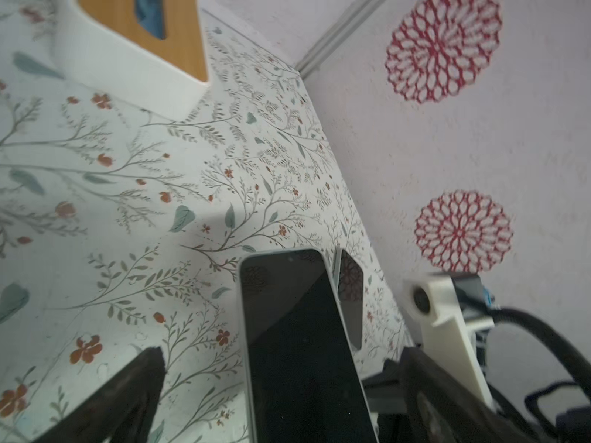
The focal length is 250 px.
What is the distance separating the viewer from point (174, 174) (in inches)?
10.04

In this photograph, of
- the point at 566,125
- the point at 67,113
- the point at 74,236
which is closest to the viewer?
the point at 74,236

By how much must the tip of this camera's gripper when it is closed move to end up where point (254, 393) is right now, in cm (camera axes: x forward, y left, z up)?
(4.4, 1.7, -4.0)

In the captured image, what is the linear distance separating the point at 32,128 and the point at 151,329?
0.555ft

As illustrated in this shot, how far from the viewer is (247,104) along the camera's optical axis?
0.410 m

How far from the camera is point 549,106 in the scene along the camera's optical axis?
462 mm

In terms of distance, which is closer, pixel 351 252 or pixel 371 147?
pixel 351 252

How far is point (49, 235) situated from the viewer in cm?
16.2

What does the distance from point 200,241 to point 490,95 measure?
1.951 feet

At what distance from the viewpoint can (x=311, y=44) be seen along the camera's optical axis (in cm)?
65.9

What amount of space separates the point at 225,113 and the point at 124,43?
0.166 metres

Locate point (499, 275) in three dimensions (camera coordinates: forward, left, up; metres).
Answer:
(0.522, -0.408, -0.101)

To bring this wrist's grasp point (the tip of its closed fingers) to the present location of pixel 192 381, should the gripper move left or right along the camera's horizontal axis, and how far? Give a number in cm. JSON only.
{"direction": "left", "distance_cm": 7.7}

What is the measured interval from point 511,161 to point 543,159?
4.2cm

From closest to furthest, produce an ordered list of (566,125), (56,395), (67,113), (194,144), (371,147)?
(56,395)
(67,113)
(194,144)
(566,125)
(371,147)

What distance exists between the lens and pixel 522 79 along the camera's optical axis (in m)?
0.477

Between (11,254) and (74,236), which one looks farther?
(74,236)

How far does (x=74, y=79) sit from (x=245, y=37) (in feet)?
1.270

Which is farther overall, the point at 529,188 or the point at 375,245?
the point at 375,245

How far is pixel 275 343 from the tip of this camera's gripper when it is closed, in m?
0.065

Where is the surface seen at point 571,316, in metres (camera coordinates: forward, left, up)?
(0.471, -0.488, -0.158)

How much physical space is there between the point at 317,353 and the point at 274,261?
0.207ft

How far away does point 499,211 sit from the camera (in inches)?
20.18

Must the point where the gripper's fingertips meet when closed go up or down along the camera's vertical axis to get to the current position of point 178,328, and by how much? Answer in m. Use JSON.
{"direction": "down", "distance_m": 0.034}

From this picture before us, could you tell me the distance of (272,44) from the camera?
0.605 metres

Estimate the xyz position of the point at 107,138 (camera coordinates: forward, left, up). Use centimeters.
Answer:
(21.6, 17.1, 7.1)

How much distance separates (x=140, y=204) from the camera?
0.217m
